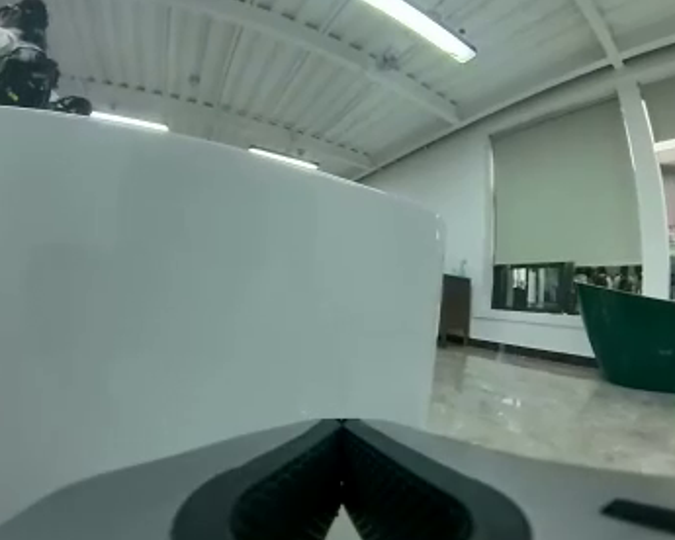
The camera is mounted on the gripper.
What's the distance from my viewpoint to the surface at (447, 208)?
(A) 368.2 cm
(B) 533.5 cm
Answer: (A)
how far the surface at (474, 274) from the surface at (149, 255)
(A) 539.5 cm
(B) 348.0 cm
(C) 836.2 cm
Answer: (B)
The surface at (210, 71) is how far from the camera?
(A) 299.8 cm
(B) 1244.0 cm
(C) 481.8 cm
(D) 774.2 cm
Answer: (A)
